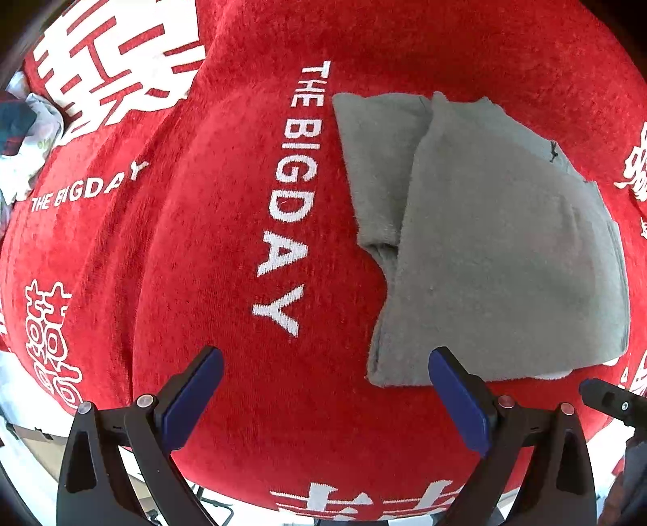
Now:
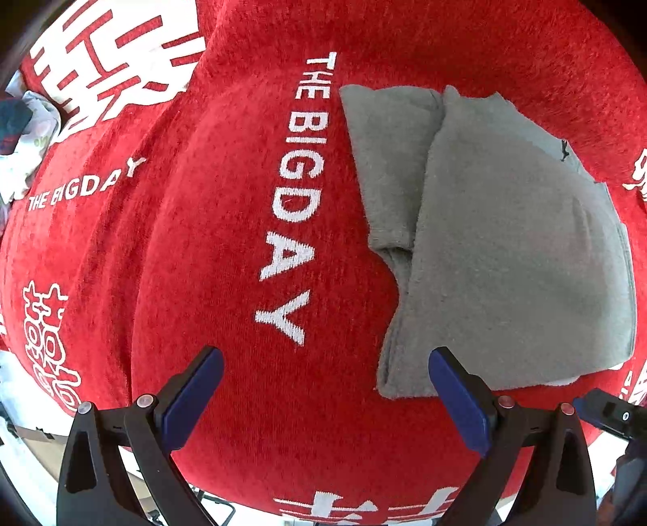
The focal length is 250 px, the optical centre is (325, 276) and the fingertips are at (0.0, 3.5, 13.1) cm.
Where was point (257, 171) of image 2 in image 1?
[254, 175]
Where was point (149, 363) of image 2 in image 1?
[149, 357]
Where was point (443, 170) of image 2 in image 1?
[429, 174]
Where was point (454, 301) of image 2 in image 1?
[440, 294]
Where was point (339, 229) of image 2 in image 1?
[330, 228]
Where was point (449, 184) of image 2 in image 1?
[435, 186]
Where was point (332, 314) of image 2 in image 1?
[324, 306]
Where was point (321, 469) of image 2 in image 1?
[315, 460]
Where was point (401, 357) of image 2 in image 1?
[390, 346]
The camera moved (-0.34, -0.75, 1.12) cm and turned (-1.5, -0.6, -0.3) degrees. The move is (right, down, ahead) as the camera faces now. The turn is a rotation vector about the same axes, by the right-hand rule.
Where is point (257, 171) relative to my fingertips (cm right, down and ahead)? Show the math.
Same point in image 1: (254, 175)
Lens distortion: small
Corrected for the turn = (254, 175) rotated by (1.5, 0.6, 0.3) degrees = (257, 167)
Shift in y = 167 - 171 = -4 px, too small to triangulate
Depth ≈ 17.9 cm
Right of the camera ≈ -5.4 cm
Down from the camera ≈ -8.2 cm
Offset = (right, down, depth) - fingertips = (-5.4, -8.2, 17.9) - (0.0, 3.5, 13.1) = (-5.4, -11.7, 4.8) cm
Between the fingers? no
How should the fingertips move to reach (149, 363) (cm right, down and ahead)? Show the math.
Same point in image 1: (149, 357)
Lens distortion: too large to triangulate
Depth ≈ 16.6 cm
Right of the camera ≈ -15.2 cm
Down from the camera ≈ 7.6 cm
Offset = (right, down, depth) - fingertips = (-15.2, 7.6, 16.6) - (0.0, 3.5, 13.1) = (-15.2, 4.1, 3.5) cm
Between the fingers? no
